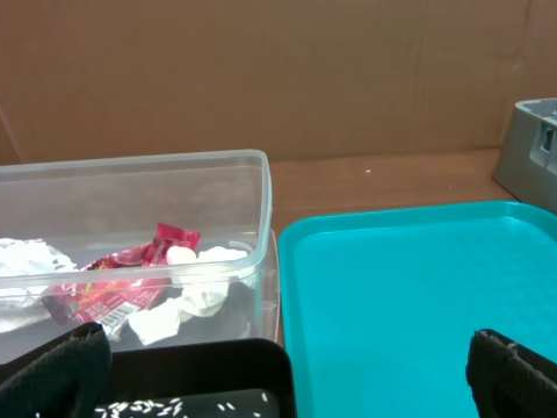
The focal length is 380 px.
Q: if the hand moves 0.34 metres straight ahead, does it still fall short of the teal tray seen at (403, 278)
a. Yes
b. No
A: b.
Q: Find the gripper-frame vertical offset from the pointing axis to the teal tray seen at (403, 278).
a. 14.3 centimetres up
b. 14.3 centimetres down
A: b.
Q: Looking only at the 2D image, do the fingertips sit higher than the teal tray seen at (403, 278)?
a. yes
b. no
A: b.
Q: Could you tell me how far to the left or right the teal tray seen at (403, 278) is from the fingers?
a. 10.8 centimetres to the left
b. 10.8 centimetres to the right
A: b.
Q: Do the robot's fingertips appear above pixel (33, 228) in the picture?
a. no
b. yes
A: a.
